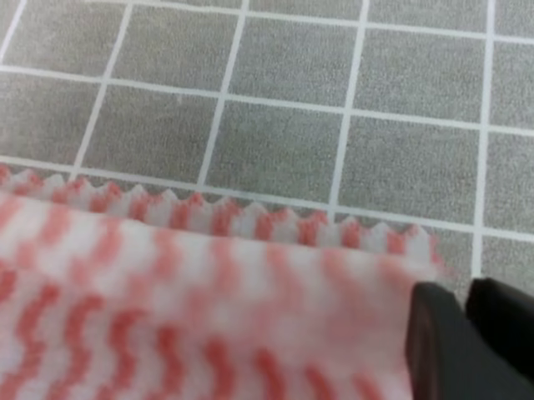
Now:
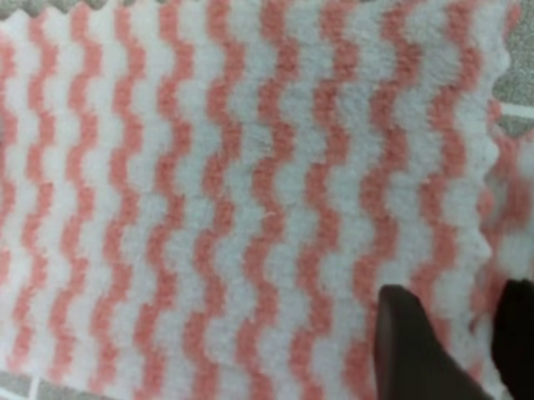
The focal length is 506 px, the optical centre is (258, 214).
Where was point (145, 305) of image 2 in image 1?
[102, 386]
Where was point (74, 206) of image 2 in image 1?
[34, 299]
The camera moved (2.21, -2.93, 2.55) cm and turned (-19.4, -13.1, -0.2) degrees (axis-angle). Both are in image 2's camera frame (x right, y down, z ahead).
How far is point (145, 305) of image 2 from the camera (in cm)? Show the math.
In image 1: (102, 386)
Lens distortion: small
With the camera's turn undone = (102, 386) rotated by (19.4, 13.1, 0.2) degrees = (228, 204)
Disparity in y = 204 - 305 = -101 px
Pixels from centre = 204 - 214 = -10 px
Depth = (focal length × move down - pixels from centre × move ahead) / disparity = (506 × (-2.93) - (-10) × 2.55) / (-101) = (-1482.58 - (-25.5)) / (-101) = -1457.08 / (-101) = 14.4 cm
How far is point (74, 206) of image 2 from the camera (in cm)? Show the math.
In image 1: (34, 299)
Lens distortion: small
With the camera's turn undone = (34, 299) rotated by (19.4, 13.1, 0.2) degrees = (162, 125)
Disparity in x = 162 - 74 = 88 px
Pixels from centre = 162 - 258 = -96 px
Depth = (focal length × move right - pixels from centre × move ahead) / disparity = (506 × 2.21 - (-96) × 2.55) / 88 = (1118.26 - (-244.8)) / 88 = 1363.06 / 88 = 15.5 cm
